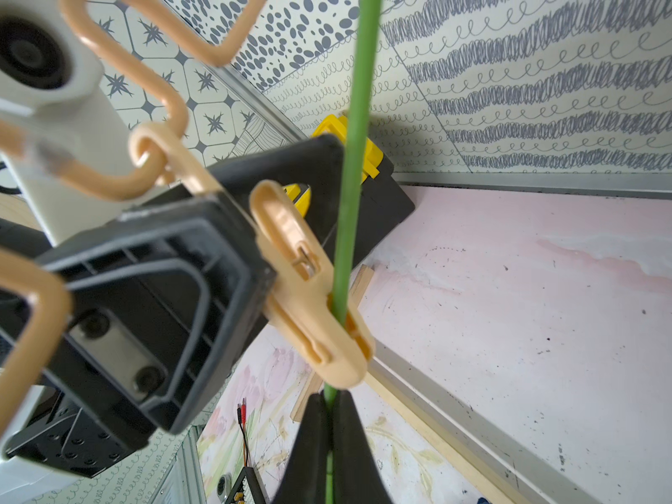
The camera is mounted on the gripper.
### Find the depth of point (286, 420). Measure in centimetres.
50.5

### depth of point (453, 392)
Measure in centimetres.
34.3

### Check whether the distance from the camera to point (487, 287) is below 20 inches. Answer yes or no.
yes

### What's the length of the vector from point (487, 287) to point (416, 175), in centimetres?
26.7

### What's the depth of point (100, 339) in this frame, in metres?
0.078

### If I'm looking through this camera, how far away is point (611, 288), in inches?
11.3

